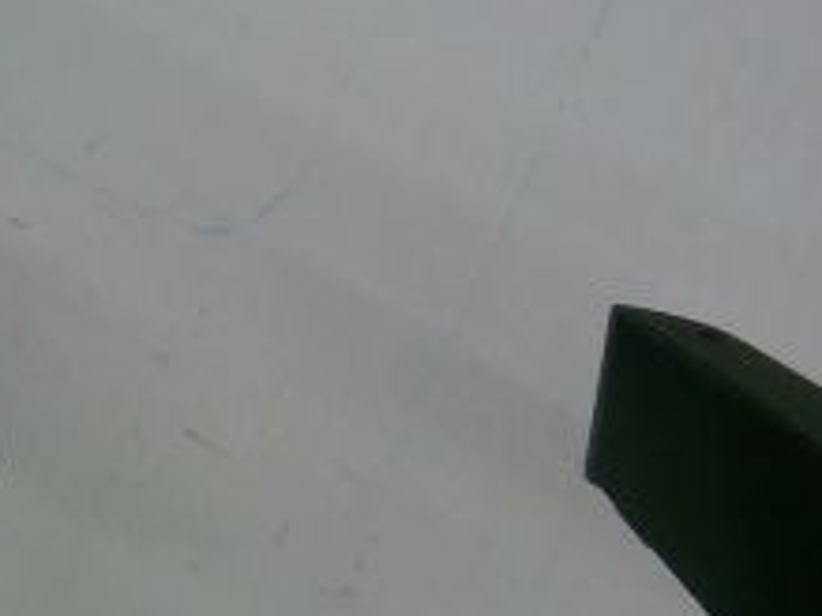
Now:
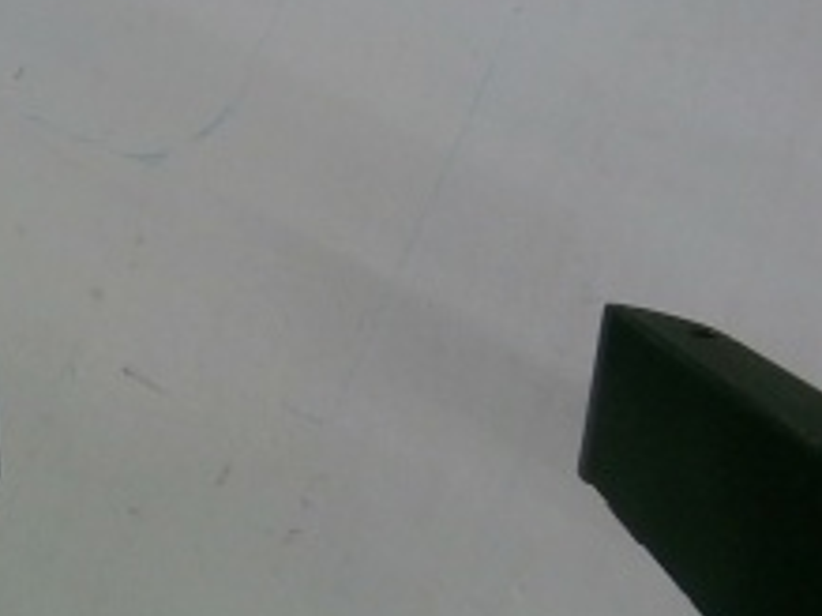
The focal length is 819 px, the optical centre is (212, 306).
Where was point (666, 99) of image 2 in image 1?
[698, 194]
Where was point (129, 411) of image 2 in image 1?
[191, 471]
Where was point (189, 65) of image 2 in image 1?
[253, 146]
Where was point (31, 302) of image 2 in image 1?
[99, 364]
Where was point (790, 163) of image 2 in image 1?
[813, 257]
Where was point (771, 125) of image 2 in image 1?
[795, 221]
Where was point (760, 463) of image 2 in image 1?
on the gripper
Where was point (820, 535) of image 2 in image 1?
on the gripper
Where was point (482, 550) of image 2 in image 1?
[528, 613]
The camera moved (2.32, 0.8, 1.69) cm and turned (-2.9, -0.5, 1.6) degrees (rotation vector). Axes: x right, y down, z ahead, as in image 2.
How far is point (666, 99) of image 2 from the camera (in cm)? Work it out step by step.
In image 1: (698, 194)
Lens distortion: small
Without the rotation = (698, 194) rotated by (2.9, 0.5, -1.6) degrees = (708, 137)
Parallax in x = 708 − 666 = 42 px
Pixels from centre = 708 − 212 = 496 px
Depth = (focal length × move right − pixels from centre × move ahead) ÷ parallax = (819 × 2.32 − 496 × 1.69) ÷ 42 = (1900.08 − 838.24) ÷ 42 = 1061.84 ÷ 42 = 25.3 cm
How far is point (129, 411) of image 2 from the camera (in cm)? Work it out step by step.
In image 1: (191, 471)
Lens distortion: small
Without the rotation = (191, 471) rotated by (2.9, 0.5, -1.6) degrees = (202, 429)
Parallax in x = 202 − 129 = 73 px
Pixels from centre = 202 − 212 = -10 px
Depth = (focal length × move right − pixels from centre × move ahead) ÷ parallax = (819 × 2.32 − (-10) × 1.69) ÷ 73 = (1900.08 − (-16.9)) ÷ 73 = 1916.98 ÷ 73 = 26.3 cm
